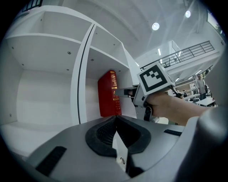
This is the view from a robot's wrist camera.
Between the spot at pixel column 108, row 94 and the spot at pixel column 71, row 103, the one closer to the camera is the spot at pixel column 71, row 103.
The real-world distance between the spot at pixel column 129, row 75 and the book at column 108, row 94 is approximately 18 centimeters.
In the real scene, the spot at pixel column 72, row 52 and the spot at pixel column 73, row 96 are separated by 18 centimeters, point to point.
